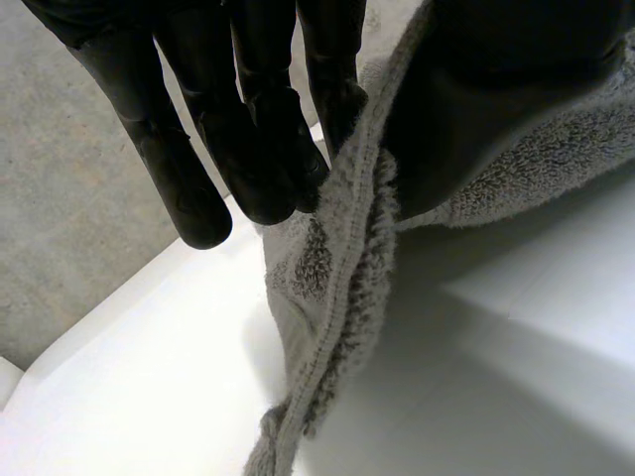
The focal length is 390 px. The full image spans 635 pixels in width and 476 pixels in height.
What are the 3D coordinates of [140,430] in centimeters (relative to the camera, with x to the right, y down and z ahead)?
(-11.7, 12.5, 25.4)

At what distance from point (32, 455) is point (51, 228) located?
32.7 centimetres

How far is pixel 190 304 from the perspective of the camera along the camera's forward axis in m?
0.369

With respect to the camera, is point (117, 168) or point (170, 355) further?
point (117, 168)

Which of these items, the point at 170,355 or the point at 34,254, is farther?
the point at 34,254

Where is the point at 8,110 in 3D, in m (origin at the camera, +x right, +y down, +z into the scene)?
(-0.400, -0.169, 0.498)

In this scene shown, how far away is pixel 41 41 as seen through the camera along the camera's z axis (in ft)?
1.635

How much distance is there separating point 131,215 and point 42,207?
0.370 feet

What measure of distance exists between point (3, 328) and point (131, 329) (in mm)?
279

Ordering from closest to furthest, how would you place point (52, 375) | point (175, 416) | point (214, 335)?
point (175, 416) < point (214, 335) < point (52, 375)

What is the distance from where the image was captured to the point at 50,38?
0.501 metres

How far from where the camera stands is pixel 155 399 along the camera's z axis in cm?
27.6

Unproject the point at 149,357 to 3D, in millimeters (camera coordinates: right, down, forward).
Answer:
(-145, 100, 333)

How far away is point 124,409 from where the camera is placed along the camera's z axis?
0.951 ft

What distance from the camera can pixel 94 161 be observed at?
0.548 m

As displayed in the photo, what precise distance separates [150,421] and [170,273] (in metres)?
0.258

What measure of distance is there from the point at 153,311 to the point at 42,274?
25.7 cm

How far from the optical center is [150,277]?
53.0 centimetres

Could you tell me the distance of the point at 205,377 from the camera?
10.24 inches

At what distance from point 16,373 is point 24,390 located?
0.270 feet

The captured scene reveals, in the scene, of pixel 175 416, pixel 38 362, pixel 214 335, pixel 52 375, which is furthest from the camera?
pixel 38 362

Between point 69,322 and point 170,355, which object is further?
point 69,322

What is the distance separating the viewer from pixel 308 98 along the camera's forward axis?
651 millimetres
